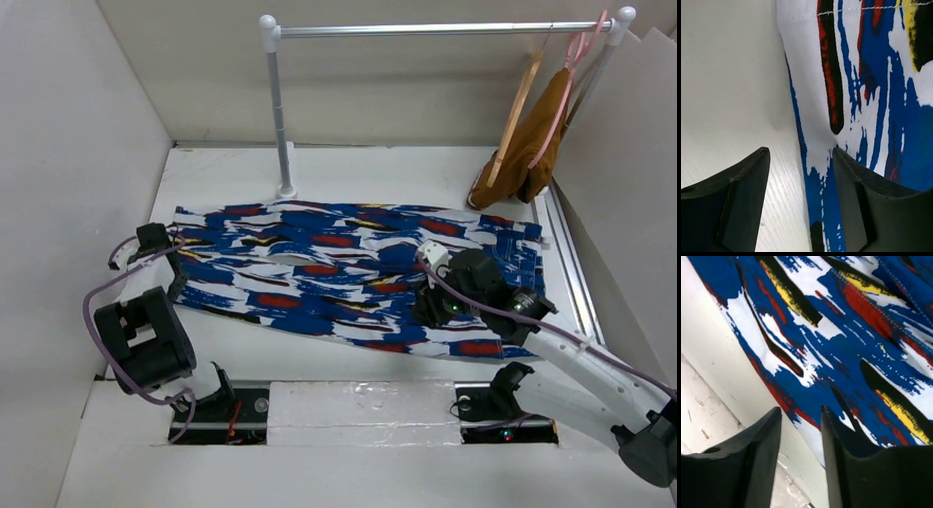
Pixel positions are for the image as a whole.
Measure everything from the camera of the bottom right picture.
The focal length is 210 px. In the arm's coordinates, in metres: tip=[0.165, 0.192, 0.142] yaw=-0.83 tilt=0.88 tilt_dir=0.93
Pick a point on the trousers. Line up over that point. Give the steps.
Trousers: at (849, 334)
Where the gripper would land: (823, 398)
Gap right in the picture ≈ 0.032 m
Gap up in the picture ≈ 0.074 m
Picture right, in the arm's axes = (cos(yaw), sin(yaw)) = (cos(-0.83), sin(-0.83)) = (0.675, -0.738)
Picture up, in the arm's axes = (-sin(yaw), cos(yaw)) = (0.738, 0.675)
Move = gap right × picture right + gap up × picture up = 0.032 × (0.675, -0.738) + 0.074 × (0.738, 0.675) = (0.076, 0.026) m
New position = tip + move = (0.165, 0.192) + (0.076, 0.026) = (0.241, 0.218) m
Length of the move = √(0.076² + 0.026²) = 0.080 m
Lined up already (within 0.02 m)? 0.080 ≥ 0.02, so no
